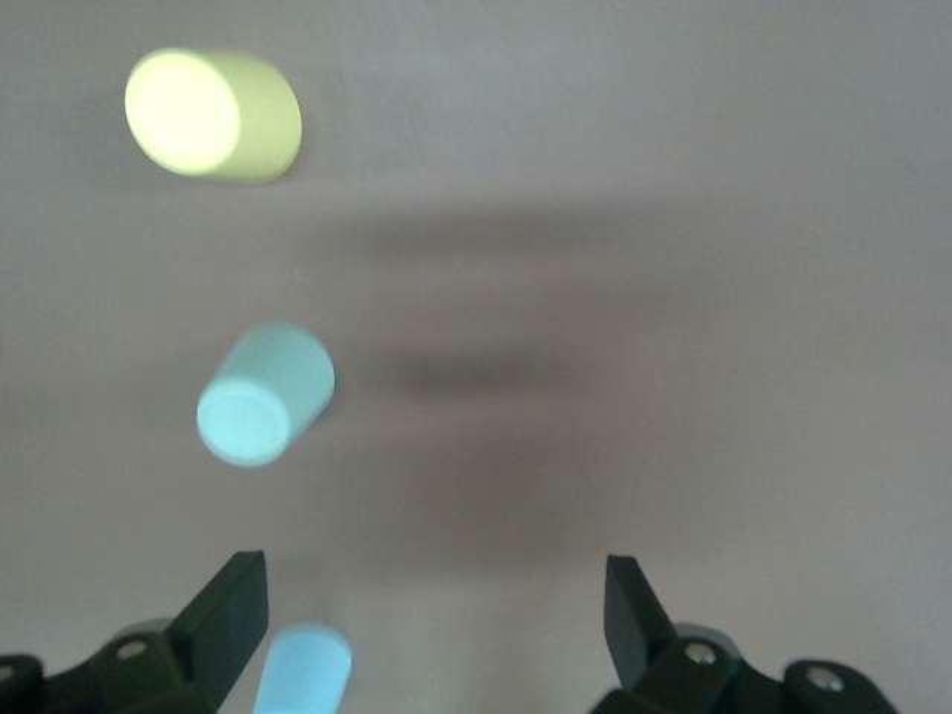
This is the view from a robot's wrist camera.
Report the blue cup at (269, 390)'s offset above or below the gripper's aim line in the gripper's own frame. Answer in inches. The up/down move of the end effector in its own frame that lines it up with the blue cup at (269, 390) is 0.8 in up.
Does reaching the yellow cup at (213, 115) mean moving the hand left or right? Left, judging by the image.
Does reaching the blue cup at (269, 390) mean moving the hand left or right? Left, judging by the image.
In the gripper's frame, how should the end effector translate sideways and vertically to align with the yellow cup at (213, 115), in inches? Move the gripper 4.7 in left and 6.5 in up.
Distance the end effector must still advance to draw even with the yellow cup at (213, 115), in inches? That'd be 5.5 in.
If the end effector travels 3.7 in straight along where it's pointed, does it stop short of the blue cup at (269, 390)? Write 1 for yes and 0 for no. 1
